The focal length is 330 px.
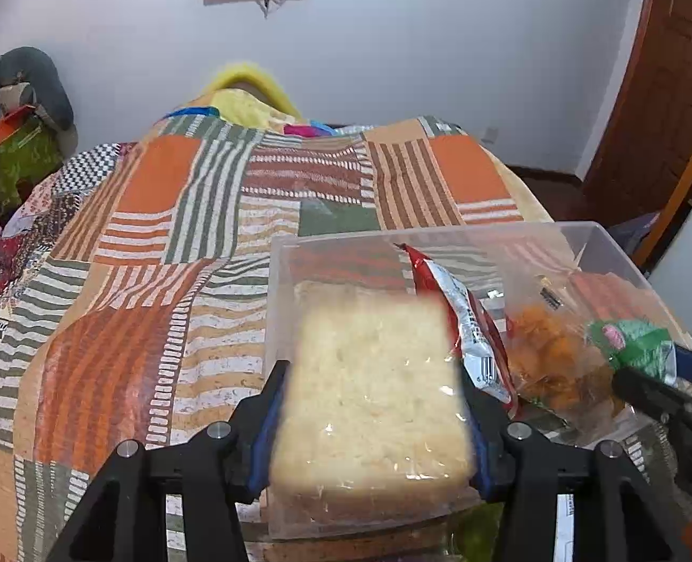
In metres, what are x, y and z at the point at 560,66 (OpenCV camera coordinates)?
(1.136, -1.184, 1.203)

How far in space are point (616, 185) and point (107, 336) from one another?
2299 mm

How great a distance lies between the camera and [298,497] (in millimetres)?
66

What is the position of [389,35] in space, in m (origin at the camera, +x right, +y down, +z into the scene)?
(0.163, -1.038, 1.091)

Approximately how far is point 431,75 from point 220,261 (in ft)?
4.53

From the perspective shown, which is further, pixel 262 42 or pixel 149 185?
pixel 262 42

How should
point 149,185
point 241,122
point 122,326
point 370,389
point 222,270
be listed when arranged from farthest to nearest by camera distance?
point 241,122, point 149,185, point 222,270, point 122,326, point 370,389

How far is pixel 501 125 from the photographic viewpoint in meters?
1.48

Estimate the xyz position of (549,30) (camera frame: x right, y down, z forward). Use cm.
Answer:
(99.4, -129.2, 104.6)

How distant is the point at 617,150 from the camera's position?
4.461 ft

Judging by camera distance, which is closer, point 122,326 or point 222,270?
point 122,326

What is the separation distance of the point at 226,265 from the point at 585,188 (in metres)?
2.29

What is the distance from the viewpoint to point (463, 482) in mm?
69

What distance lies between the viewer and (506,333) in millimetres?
161

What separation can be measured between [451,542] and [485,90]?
1737 mm

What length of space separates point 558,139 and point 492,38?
2.689 ft

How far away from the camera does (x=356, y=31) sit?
1.06 m

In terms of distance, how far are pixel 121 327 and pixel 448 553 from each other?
12.37 inches

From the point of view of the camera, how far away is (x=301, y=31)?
1.03m

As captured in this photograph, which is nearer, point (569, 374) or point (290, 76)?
point (569, 374)

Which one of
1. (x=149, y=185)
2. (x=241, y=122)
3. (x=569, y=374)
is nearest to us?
(x=569, y=374)

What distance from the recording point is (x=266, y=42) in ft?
3.41

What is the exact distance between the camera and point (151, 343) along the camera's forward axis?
23.4 cm
